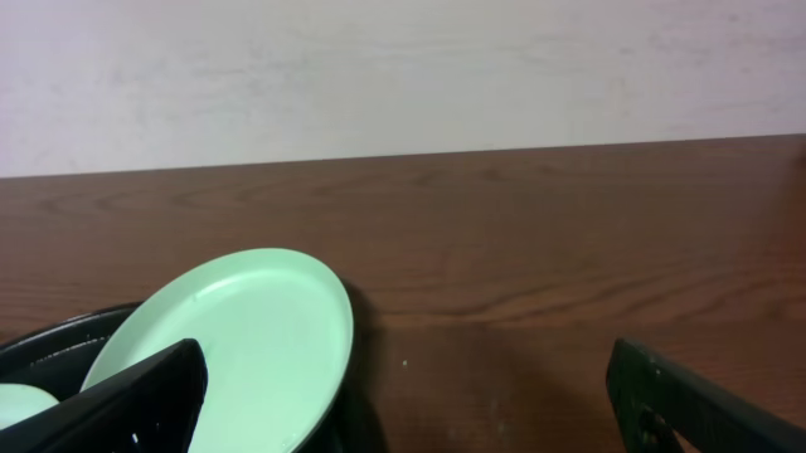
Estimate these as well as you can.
(1) In which direction and by how much should the end effector translate sideways to align with the mint-green plate at (258, 302)?
Solution: left: 11.0 cm
(2) Please report the distance between the lens and the mint-green plate at (258, 302).
Solution: 31.6 cm
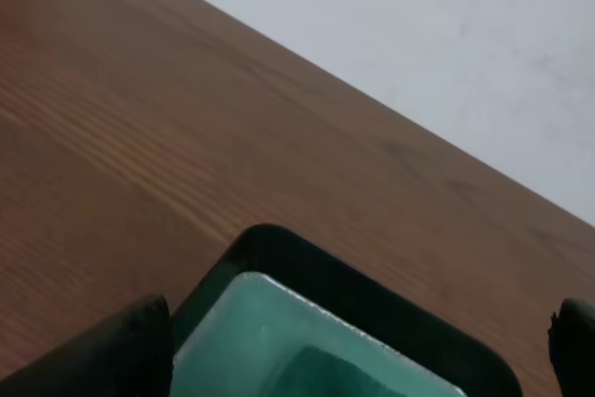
(3) In which direction and by how much should the end effector translate sideways to align with the green sponge at (322, 388)?
Solution: left: 1.9 cm
(4) Please report the distance between the lens and the green sponge at (322, 388).
Solution: 23.4 cm
